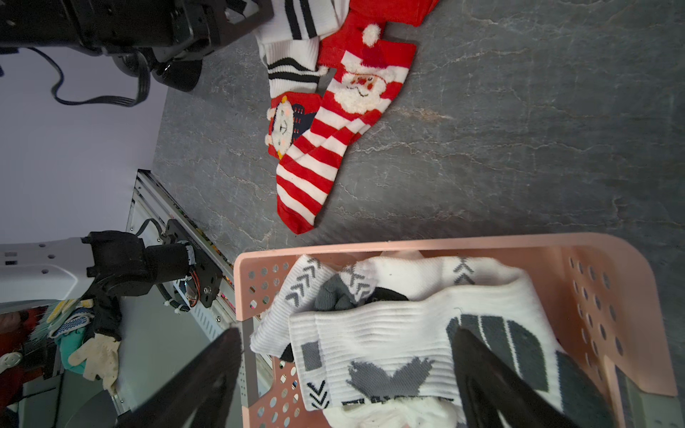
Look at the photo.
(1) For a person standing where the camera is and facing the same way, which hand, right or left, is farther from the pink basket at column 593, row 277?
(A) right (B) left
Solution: B
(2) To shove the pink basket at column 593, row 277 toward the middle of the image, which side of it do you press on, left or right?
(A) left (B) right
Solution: B
